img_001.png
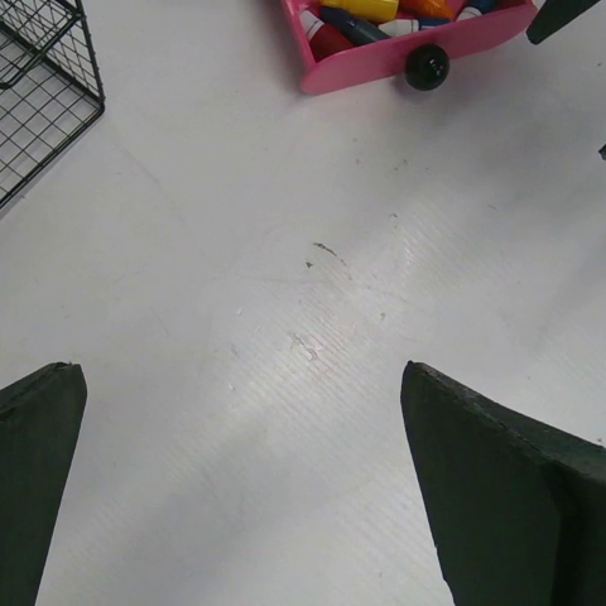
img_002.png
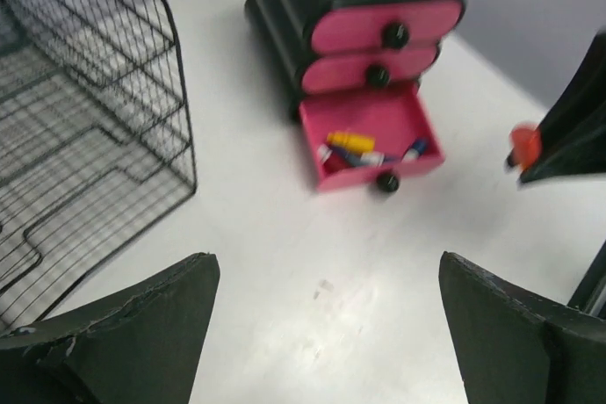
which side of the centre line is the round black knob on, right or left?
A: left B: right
B
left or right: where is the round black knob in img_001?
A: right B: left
A
